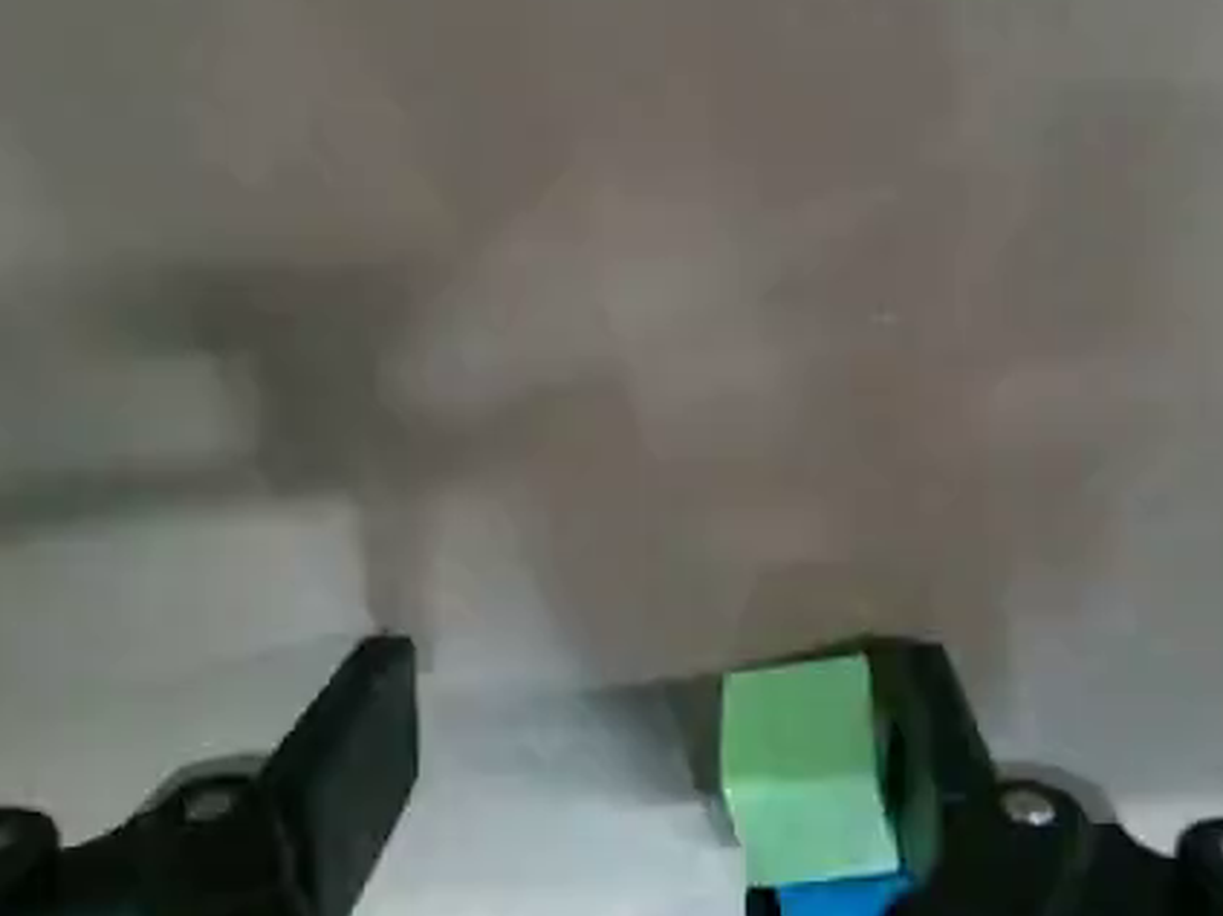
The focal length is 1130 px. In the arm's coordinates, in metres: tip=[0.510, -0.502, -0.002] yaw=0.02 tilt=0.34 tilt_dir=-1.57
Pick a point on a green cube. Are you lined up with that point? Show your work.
Green cube: pixel (805, 770)
Going straight down, the gripper lands at: (656, 682)
Offset right in the picture ≈ 0.019 m
Offset up in the picture ≈ 0.008 m, after correcting for the viewing angle (in raw pixels, the point is below the landing spot)
Picture right, in the arm's axes = (cos(yaw), sin(yaw)) = (cos(0.02), sin(0.02)) = (1.000, 0.020)
Picture up, in the arm's axes = (-sin(yaw), cos(yaw)) = (-0.020, 1.000)
Move = offset right × picture right + offset up × picture up = 0.019 × (1.000, 0.020) + 0.008 × (-0.020, 1.000) = (0.019, 0.008) m
Target = tip + move = (0.510, -0.502) + (0.019, 0.008) = (0.529, -0.494) m
Length of the move = √(0.019² + 0.008²) = 0.021 m
Lined up (within 0.02 m)? 0.021 ≥ 0.02, so no
